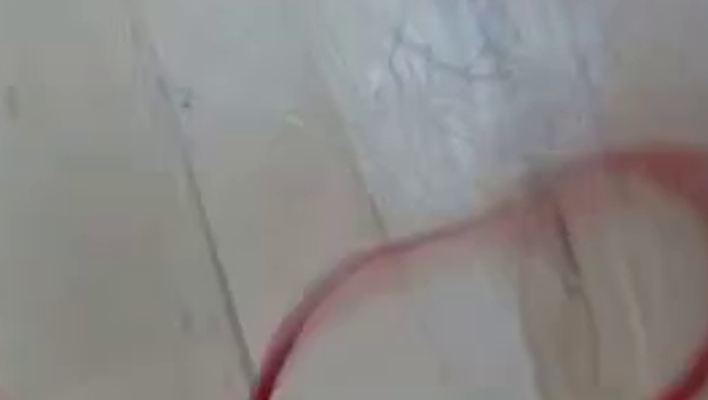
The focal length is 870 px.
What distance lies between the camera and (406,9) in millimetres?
143

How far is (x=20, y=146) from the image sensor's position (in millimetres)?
137

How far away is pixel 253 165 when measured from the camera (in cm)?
14.1

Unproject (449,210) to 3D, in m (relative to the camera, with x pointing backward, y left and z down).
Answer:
(-0.145, -0.014, 0.002)

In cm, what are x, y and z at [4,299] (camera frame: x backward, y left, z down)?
(-13.7, 5.8, 1.6)

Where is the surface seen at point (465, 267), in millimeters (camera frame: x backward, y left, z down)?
(-146, -17, 11)

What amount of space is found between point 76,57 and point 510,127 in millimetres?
69

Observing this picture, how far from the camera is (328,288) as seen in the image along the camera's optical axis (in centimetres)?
14.3

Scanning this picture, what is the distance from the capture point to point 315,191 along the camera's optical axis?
5.62 inches

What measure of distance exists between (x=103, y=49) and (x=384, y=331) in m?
0.064

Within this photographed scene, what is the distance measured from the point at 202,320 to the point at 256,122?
1.31 inches

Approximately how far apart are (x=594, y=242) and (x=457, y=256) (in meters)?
0.021

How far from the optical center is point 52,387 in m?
0.138

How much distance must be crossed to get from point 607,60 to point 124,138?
0.248 ft

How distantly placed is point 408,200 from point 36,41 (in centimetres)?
6.5

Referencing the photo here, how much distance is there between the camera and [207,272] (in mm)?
141

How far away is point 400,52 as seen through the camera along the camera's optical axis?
0.144m

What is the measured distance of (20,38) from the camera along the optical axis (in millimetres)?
136
